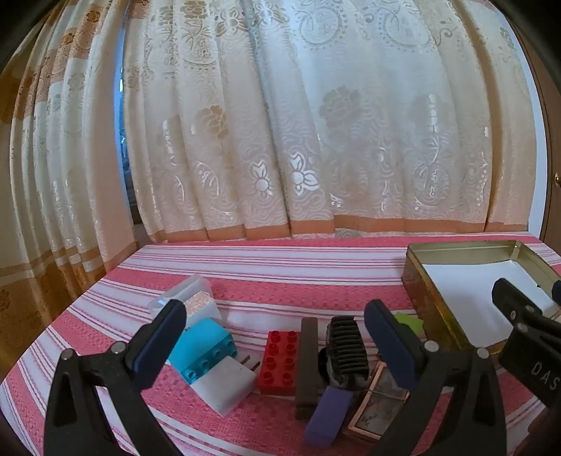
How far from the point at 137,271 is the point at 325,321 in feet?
1.227

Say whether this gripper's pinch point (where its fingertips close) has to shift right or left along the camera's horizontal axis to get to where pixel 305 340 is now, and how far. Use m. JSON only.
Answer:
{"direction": "right", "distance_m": 0.028}

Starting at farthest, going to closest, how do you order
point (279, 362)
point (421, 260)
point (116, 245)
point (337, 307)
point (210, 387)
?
1. point (116, 245)
2. point (421, 260)
3. point (337, 307)
4. point (279, 362)
5. point (210, 387)

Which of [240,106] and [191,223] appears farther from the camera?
[191,223]

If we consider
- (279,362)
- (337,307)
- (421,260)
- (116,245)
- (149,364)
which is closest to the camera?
(149,364)

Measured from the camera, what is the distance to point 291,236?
1.477ft

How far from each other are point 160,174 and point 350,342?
482mm

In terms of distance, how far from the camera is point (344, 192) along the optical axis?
0.410 m

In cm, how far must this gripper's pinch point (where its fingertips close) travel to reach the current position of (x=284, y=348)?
7.7

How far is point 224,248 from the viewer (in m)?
0.441

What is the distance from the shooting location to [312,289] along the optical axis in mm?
286

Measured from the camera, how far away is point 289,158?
1.197 ft

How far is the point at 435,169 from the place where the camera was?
331 millimetres

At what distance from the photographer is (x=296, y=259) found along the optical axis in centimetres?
36.7

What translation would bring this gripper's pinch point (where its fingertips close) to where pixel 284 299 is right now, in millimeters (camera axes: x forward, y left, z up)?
(140, -13, -42)

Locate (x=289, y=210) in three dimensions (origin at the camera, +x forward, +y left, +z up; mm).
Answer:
(425, -31, 58)

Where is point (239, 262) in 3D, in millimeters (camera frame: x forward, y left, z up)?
(377, 62, -41)

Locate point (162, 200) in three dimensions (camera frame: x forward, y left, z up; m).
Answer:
(0.456, 0.266, 0.095)

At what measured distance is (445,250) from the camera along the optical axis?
25.3 centimetres

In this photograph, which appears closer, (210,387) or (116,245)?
(210,387)

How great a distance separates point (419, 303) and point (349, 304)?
0.291 ft

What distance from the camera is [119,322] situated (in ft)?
0.768

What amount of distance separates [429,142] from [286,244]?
1.211 feet

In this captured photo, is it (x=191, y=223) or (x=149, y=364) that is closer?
(x=149, y=364)

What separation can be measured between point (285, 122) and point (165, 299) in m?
0.326

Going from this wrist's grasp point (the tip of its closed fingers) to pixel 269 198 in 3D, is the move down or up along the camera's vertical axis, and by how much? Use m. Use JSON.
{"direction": "up", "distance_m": 0.116}

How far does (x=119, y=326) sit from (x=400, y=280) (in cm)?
41.1
